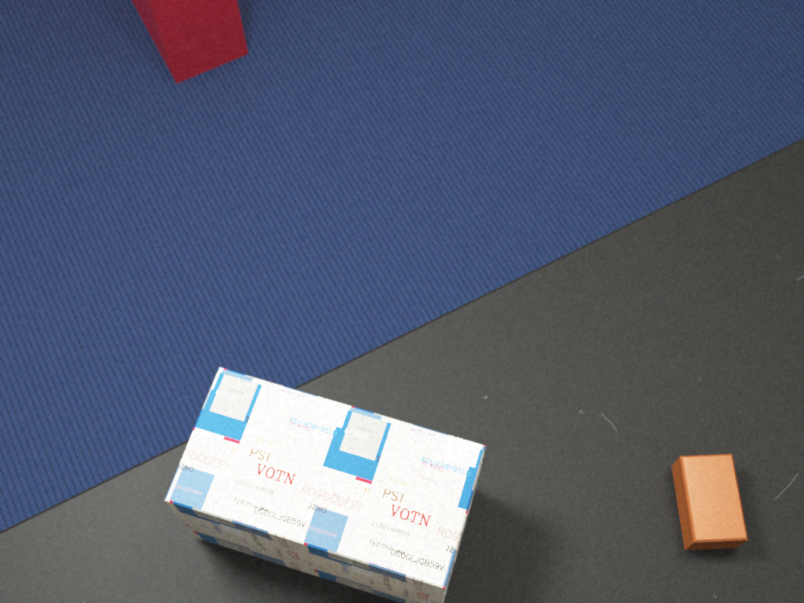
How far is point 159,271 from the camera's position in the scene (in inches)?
57.20

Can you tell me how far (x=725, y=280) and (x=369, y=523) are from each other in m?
0.259

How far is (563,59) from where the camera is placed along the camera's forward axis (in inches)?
63.31

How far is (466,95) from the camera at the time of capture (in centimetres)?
158.0

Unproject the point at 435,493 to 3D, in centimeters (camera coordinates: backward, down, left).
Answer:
(-44.8, 8.3, -1.5)

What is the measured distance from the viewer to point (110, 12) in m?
1.649

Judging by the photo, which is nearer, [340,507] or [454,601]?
[340,507]

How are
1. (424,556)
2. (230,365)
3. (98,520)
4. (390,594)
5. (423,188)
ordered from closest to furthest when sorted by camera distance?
(424,556) < (390,594) < (98,520) < (230,365) < (423,188)

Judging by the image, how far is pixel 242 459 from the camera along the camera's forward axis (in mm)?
455

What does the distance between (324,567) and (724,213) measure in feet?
1.000

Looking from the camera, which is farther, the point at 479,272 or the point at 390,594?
the point at 479,272

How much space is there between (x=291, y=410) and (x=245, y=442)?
0.97 inches

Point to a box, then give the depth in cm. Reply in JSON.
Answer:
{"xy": [327, 488], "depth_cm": 44.9}

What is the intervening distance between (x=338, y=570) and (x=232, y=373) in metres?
0.102

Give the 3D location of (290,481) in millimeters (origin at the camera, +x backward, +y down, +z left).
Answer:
(-451, 78, 49)

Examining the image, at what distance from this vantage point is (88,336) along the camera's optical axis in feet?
4.631

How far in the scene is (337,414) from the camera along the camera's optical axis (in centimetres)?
46.3

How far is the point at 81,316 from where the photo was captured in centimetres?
142.4
